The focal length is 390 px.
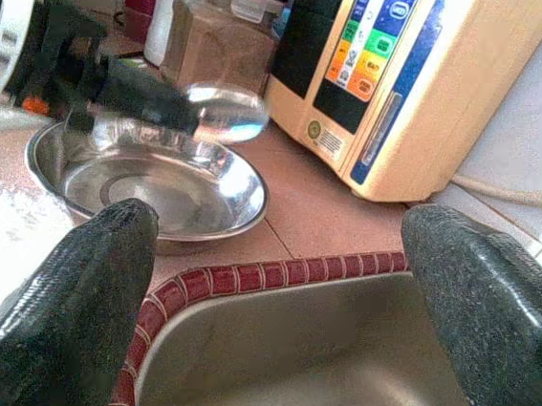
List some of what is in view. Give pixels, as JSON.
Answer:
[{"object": "spoon", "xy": [227, 113]}]

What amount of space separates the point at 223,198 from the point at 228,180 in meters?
0.019

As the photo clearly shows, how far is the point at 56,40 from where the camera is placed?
18.7 cm

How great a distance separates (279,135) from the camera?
50.0 cm

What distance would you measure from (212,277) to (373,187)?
192mm

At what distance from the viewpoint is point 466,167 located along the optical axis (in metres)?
0.460

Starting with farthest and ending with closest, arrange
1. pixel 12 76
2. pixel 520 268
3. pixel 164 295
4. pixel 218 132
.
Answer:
pixel 218 132, pixel 164 295, pixel 12 76, pixel 520 268

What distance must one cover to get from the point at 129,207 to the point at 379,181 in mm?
310

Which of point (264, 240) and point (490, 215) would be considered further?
point (490, 215)

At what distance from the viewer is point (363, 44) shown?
1.196 ft

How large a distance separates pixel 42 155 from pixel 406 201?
1.201 feet

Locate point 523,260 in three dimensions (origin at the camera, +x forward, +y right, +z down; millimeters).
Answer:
(67, 44, 10)

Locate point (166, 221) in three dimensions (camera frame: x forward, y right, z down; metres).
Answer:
(0.278, -0.077, 0.013)

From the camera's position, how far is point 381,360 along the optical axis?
0.401 m

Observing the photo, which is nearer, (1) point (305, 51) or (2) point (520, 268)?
(2) point (520, 268)

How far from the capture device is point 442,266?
8.2cm

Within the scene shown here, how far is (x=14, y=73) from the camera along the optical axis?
181 millimetres

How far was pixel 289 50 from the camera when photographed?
0.461 metres
